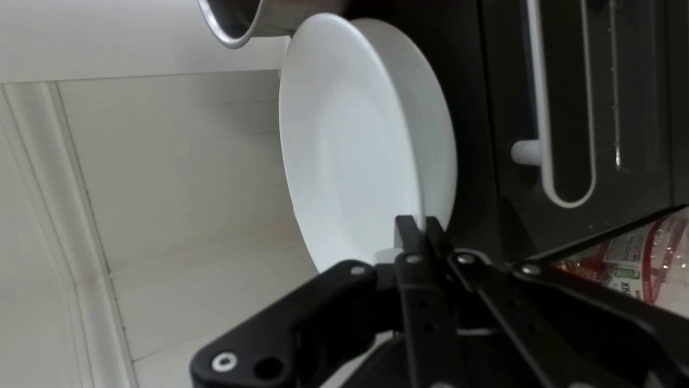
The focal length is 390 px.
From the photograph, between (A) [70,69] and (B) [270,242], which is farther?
(B) [270,242]

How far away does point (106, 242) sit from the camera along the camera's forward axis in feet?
2.806

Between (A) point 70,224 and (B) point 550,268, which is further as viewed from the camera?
(A) point 70,224

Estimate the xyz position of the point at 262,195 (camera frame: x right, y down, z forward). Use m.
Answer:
(-0.217, 0.000, 1.018)

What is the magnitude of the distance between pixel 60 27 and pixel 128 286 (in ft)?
1.879

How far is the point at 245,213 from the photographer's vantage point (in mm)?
1025

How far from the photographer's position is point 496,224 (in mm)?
214

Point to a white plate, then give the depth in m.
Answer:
[344,140], 0.233 m

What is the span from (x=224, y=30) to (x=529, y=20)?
0.186m

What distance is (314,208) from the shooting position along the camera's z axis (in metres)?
0.276

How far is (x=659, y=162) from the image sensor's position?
268 mm

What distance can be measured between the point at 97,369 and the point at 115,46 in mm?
593

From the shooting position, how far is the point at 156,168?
2.681ft

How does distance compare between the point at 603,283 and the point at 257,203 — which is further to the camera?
the point at 257,203

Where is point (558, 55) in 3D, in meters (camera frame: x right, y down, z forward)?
(0.090, -0.060, 0.168)

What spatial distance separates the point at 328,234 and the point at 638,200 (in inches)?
8.23

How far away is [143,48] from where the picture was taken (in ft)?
2.017

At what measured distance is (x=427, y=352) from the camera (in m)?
0.079
